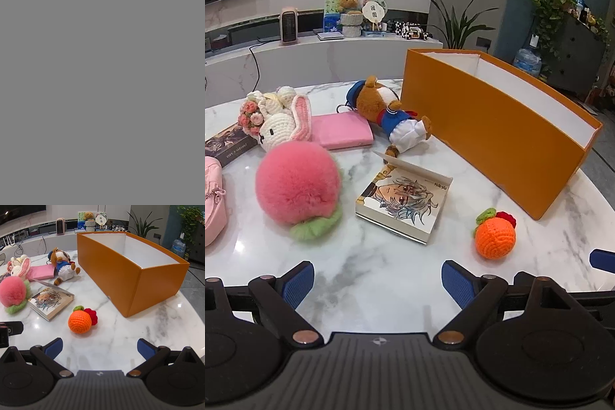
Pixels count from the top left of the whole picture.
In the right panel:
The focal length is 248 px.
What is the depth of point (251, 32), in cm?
120.4
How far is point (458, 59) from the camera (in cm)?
40.1
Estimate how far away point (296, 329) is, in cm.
6.3
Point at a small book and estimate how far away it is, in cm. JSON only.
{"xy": [404, 200], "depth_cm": 25.2}
